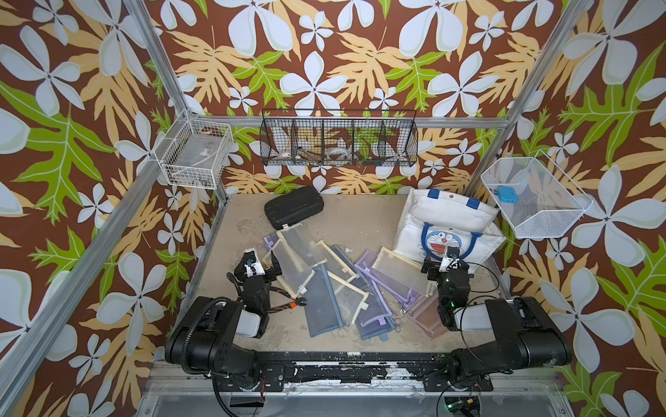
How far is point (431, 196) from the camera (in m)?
0.94
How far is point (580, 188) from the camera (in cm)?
68.2
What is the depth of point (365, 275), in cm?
94.3
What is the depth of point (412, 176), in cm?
118.4
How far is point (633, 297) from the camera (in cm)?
56.0
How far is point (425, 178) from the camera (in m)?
1.19
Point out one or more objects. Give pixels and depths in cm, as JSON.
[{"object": "white hexagonal mesh basket", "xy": [537, 201], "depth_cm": 83.5}, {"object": "black hard zipper case", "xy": [307, 203], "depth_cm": 112.8}, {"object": "small blue object", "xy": [506, 194], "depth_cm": 87.3}]
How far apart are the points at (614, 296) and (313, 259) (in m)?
0.83
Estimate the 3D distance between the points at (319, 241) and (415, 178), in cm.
55.2
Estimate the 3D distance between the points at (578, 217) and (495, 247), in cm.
22.2
